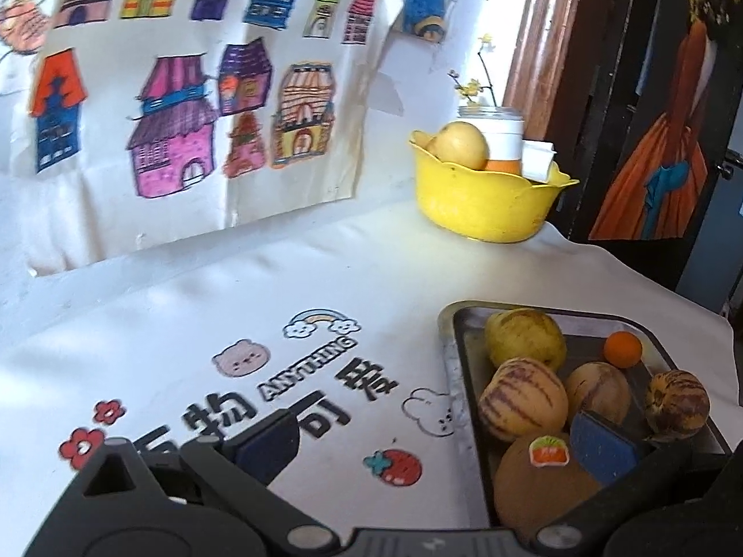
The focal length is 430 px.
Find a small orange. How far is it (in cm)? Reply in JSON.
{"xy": [620, 348], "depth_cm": 32.5}
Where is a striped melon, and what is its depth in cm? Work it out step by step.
Location: (524, 398)
Edges: (478, 406), (564, 389)
Span in the image = sqrt((564 - 478)**2 + (406 - 389)**2) = 88 px
Physical span ~ 5.0 cm
Depth = focal length * physical span / span in the image = 430 * 5.0 / 88 = 24.4 cm
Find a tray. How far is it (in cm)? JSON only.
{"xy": [460, 322], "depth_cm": 34.6}
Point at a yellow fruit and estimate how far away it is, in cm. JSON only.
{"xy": [521, 333], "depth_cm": 27.6}
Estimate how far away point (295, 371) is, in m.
0.265
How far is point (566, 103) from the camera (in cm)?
59.6
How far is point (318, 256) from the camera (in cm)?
40.4
